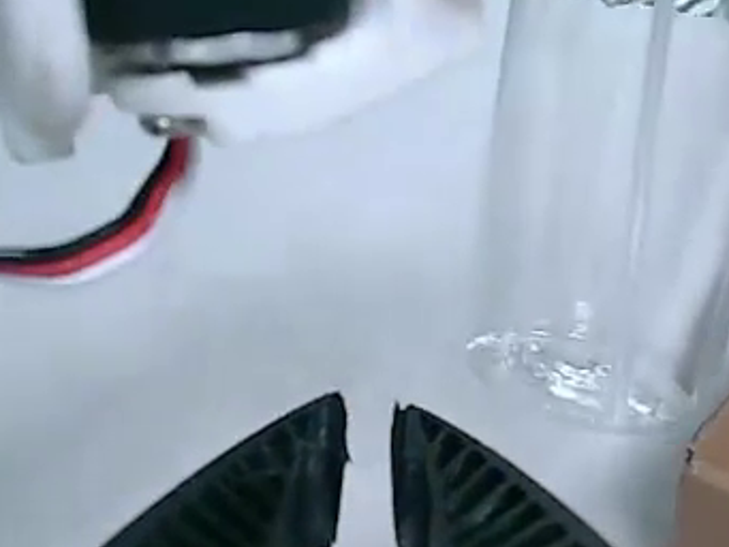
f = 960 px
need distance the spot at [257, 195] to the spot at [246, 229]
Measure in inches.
1.3 in
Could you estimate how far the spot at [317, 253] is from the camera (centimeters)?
41.3 cm
